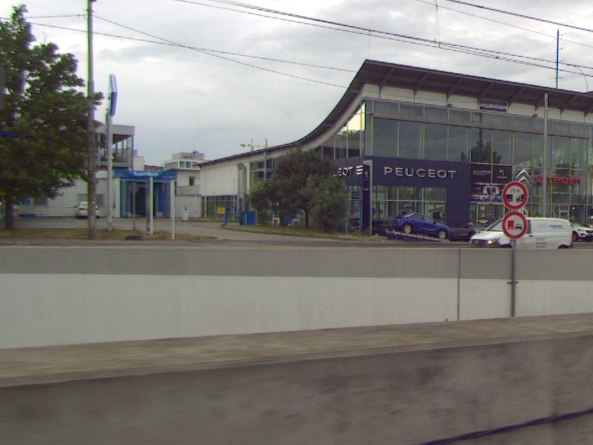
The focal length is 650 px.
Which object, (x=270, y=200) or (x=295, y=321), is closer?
(x=295, y=321)

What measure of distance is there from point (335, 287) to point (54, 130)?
81.7 feet

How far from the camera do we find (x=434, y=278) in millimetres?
12859

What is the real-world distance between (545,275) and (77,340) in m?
9.39

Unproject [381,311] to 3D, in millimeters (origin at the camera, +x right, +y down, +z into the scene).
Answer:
(1652, 1653, 12477)

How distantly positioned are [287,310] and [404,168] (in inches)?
1468

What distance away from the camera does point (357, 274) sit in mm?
12326

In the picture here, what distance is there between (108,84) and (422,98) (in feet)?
76.1

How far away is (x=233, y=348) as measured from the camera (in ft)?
37.8

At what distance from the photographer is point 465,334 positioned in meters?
13.2

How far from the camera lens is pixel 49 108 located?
113ft

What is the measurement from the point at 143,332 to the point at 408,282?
16.1 ft

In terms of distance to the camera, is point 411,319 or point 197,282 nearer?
point 197,282

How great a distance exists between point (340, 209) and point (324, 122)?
1175 cm

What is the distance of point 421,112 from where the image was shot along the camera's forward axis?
1896 inches

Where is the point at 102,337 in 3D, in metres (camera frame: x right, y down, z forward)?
(-2.93, 1.72, 10.81)

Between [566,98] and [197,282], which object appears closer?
[197,282]

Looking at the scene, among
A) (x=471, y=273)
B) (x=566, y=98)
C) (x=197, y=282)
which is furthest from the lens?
(x=566, y=98)

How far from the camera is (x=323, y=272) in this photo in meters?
12.1

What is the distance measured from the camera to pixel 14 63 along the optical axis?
36.1 metres

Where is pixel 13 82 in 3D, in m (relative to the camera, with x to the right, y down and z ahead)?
(-12.96, -6.26, 33.57)

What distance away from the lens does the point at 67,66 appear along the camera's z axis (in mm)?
35798

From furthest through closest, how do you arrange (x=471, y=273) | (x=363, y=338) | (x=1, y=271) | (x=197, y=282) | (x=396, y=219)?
1. (x=396, y=219)
2. (x=471, y=273)
3. (x=363, y=338)
4. (x=197, y=282)
5. (x=1, y=271)
